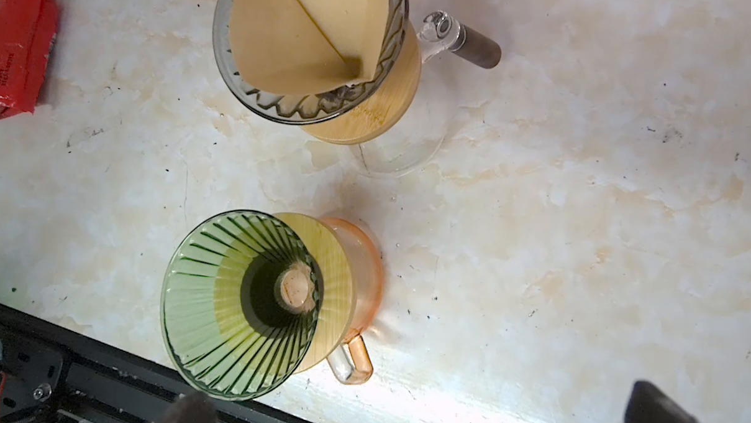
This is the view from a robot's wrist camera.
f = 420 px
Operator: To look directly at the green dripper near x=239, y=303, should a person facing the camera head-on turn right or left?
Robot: Right
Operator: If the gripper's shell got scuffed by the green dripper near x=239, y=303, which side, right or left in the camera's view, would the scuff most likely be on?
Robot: Left
